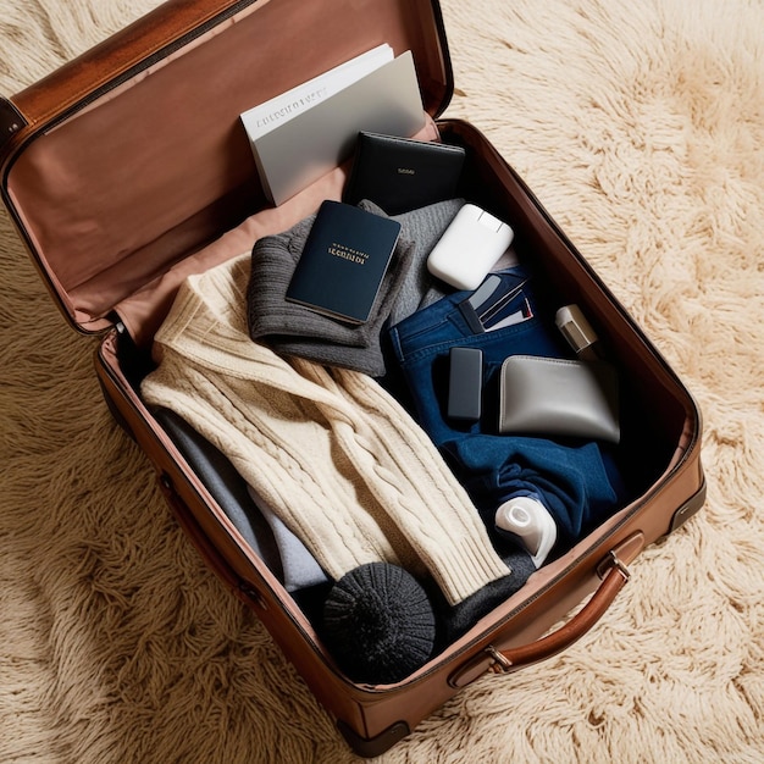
How far are the white notebook seen at (337, 127) and the gray leather pouch seen at (559, 398) from each other in meters?
Answer:
0.41 metres.
How far off is the gray folded garment seen at (332, 331) from the navy blue garment seen at (480, 442) in meters?
Answer:
0.21 metres.
Need the white notebook's length. Answer in meters.
Answer:
0.21 metres.
How long is the gray folded garment seen at (332, 331) in actual size in meters?
Answer:
0.28 metres.
Grasp planning: width of the beanie pompom in meters?
Answer:
0.13 metres.
What is the distance between the camera and the gray leather pouch seen at (559, 398) in meters?
Answer:
1.53 metres.
